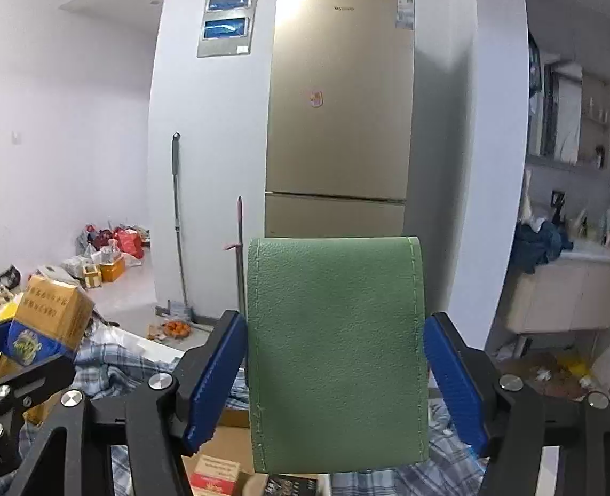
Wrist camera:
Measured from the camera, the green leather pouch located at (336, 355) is 114 mm away.
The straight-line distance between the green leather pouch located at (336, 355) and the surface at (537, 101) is 1865 mm.
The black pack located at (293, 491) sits 307 mm from the camera.
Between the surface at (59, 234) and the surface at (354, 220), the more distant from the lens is the surface at (59, 234).
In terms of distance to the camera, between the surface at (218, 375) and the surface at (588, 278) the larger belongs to the surface at (588, 278).
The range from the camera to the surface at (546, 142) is 1336 mm.
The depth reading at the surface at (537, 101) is 1283 mm.
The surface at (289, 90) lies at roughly 1082 mm from the camera.
